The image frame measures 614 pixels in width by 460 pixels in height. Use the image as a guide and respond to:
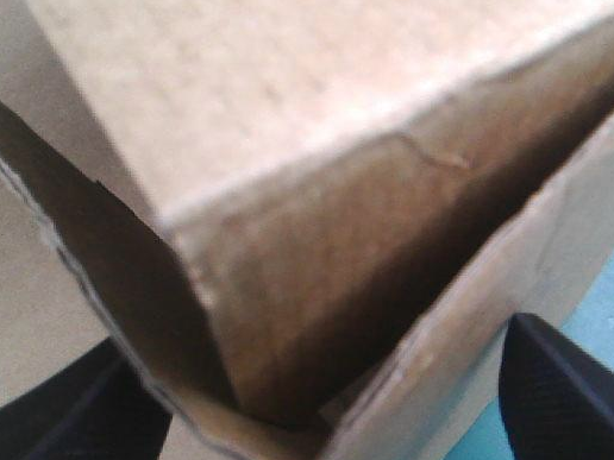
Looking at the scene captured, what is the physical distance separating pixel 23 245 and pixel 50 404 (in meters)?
0.24

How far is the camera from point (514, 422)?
114 millimetres

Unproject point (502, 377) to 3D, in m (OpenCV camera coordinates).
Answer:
(0.040, 0.030, 0.121)

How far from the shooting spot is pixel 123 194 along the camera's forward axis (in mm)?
299

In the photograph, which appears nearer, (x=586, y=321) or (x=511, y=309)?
(x=511, y=309)

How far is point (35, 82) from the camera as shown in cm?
33.8

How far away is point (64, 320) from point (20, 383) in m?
0.03

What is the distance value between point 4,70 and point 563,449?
0.35 m

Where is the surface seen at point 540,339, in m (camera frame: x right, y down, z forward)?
(0.041, 0.019, 0.104)

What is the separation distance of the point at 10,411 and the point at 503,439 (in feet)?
0.62

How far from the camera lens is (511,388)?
11.5 cm

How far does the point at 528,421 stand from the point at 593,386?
0.02 meters

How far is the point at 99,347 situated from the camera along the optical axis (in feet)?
0.33

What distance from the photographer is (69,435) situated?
79 millimetres

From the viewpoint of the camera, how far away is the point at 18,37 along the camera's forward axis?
1.162 ft

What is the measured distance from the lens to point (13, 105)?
0.34 metres

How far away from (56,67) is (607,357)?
1.035 feet

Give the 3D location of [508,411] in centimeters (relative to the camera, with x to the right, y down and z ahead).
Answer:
(4.0, 3.6, 11.7)

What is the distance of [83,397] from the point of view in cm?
8.7
